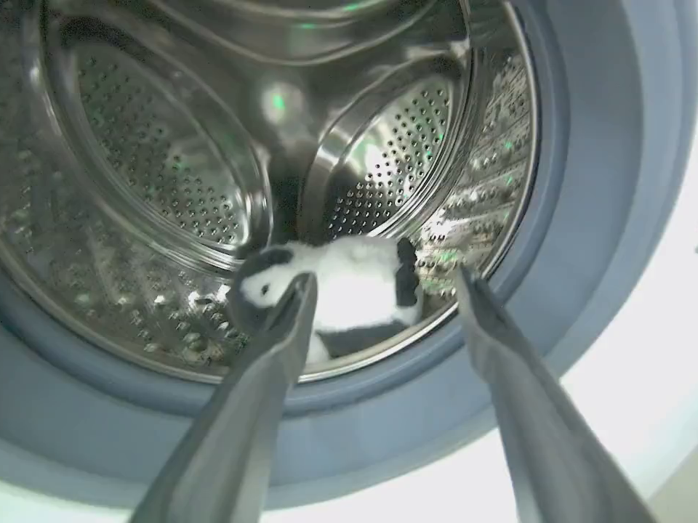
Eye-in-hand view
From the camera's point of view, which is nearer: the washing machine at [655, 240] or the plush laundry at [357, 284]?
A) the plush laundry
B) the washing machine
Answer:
B) the washing machine
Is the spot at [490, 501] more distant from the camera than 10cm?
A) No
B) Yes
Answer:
B) Yes
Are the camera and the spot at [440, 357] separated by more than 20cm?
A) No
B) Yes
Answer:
B) Yes
